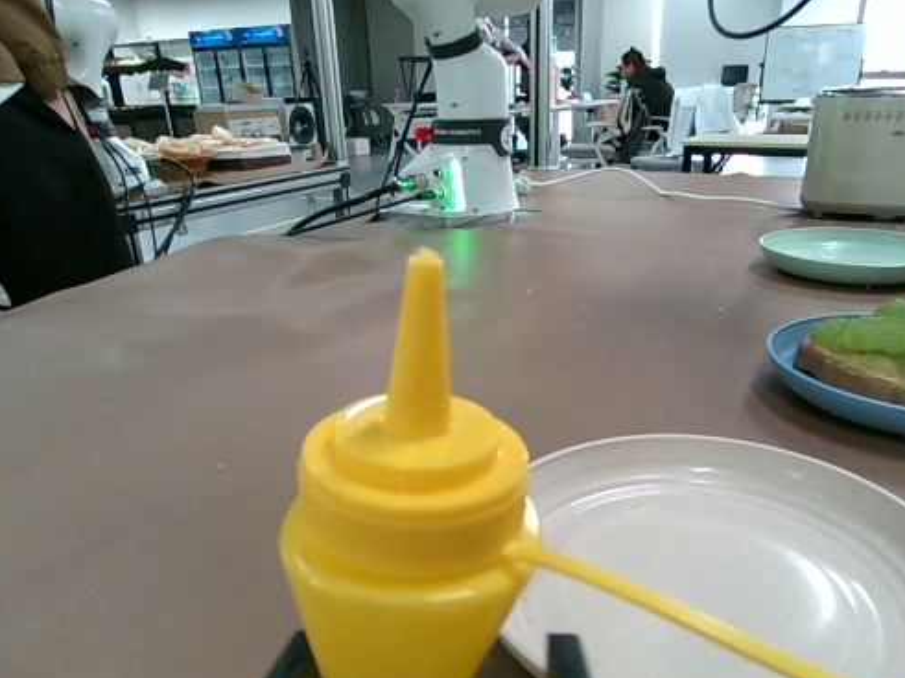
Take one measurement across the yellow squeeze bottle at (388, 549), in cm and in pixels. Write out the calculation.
True size ~ 3.6 cm
Endpoints: (281, 549), (504, 549)
Apparent size = 504 - 281 = 223 px
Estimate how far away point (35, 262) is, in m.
0.89
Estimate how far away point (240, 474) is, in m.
0.40
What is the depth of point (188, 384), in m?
0.52
